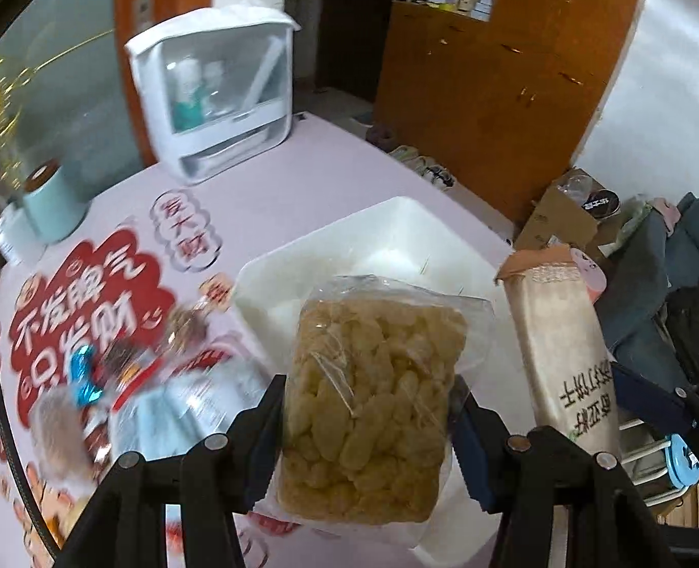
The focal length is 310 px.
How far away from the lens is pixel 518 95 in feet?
4.08

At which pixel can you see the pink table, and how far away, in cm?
(274, 175), 52.3 cm

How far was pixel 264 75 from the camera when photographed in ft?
1.46

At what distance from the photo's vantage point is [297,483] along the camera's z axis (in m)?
0.09

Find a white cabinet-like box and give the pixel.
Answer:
[213,89]

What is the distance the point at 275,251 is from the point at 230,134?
0.996 ft

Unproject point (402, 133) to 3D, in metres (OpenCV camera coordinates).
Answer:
(0.356, -1.046, 1.982)

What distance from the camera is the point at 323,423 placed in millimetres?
91

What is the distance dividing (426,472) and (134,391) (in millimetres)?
299

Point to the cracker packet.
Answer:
[565, 360]

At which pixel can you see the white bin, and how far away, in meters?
(366, 242), 0.386 meters

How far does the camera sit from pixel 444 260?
36.5 centimetres

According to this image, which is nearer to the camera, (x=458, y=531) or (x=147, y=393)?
(x=458, y=531)

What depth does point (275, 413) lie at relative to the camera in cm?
9.2

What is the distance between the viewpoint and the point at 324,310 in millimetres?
113

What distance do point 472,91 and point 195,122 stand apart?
160.8 cm

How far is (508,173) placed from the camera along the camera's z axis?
155.1 centimetres

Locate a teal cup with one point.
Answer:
[54, 206]

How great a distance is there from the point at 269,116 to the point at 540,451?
23.32 inches

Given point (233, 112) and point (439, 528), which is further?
point (233, 112)

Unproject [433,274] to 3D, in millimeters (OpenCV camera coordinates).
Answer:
(107, -13, 391)

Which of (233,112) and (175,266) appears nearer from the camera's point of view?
(175,266)
